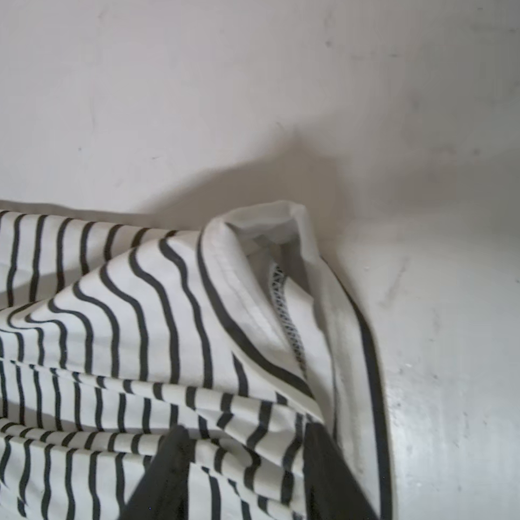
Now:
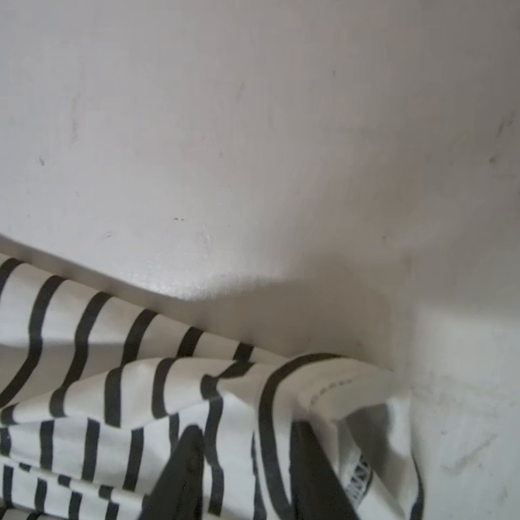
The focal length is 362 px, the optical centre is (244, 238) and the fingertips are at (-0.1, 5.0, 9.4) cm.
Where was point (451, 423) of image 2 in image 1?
[370, 258]
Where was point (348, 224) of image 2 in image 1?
[252, 122]
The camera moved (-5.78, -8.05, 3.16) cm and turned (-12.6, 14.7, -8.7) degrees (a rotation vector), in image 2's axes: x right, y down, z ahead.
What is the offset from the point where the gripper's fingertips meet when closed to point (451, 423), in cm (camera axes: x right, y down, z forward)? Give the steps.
In image 1: (370, 258)
Lens distortion: small
With the camera's turn undone = (370, 258) rotated by (12.6, -14.7, 8.7) degrees = (275, 190)
Disparity in y = 190 − 423 = -233 px
Pixels from centre = 190 − 238 = -48 px
Depth = (focal length × move down − pixels from centre × move ahead) / disparity = (362 × (-8.05) − (-48) × 3.16) / (-233) = (-2914.1 − (-151.68)) / (-233) = -2762.42 / (-233) = 11.9 cm
Right of the camera ≈ 6.9 cm
Down from the camera ≈ 5.7 cm
From the fingertips = (right, down, depth) − fingertips = (6.9, 5.7, 11.9) − (-0.1, 5.0, 9.4) = (7.0, 0.7, 2.5) cm
If I closed now, would that point be between the fingertips? no
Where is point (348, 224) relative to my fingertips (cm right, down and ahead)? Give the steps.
In image 1: (252, 122)
Lens distortion: small
With the camera's turn undone = (252, 122) rotated by (12.6, -14.7, 8.7) degrees = (180, 17)
Disparity in y = 17 − 224 = -207 px
Pixels from centre = 17 − 238 = -221 px
Depth = (focal length × move down − pixels from centre × move ahead) / disparity = (362 × (-8.05) − (-221) × 3.16) / (-207) = (-2914.1 − (-698.36)) / (-207) = -2215.74 / (-207) = 10.7 cm
Right of the camera = (x − centre x) × depth / focal length = (348 − 244) × 10.7 / 362 = 3.1 cm
Down from the camera = (y − centre y) × depth / focal length = (224 − 238) × 10.7 / 362 = -0.4 cm
From the fingertips = (right, down, depth) − fingertips = (3.1, -0.4, 10.7) − (-0.1, 5.0, 9.4) = (3.2, -5.4, 1.3) cm
If I closed now, would that point be between the fingertips? no
